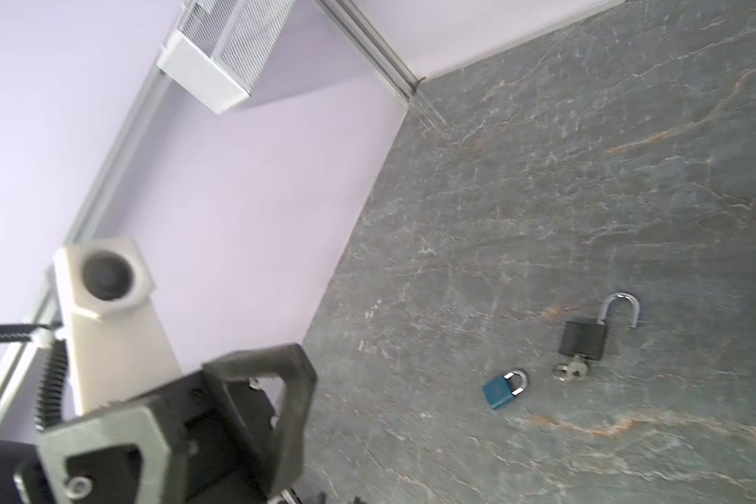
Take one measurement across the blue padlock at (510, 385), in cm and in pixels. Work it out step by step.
Actual span: about 4.3 cm
Edges: (486, 398), (527, 378)
Span in pixels = sqrt((527 - 486)^2 + (398 - 378)^2) = 46 px
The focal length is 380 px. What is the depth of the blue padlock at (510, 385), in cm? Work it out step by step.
Distance from the camera = focal length * actual span / span in pixels = 380 * 4.3 / 46 = 35.5 cm
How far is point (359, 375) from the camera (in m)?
0.56
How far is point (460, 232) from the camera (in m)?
0.51
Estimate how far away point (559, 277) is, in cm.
38.1
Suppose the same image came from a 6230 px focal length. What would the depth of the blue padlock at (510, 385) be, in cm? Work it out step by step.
Distance from the camera = focal length * actual span / span in pixels = 6230 * 4.3 / 46 = 582.4 cm
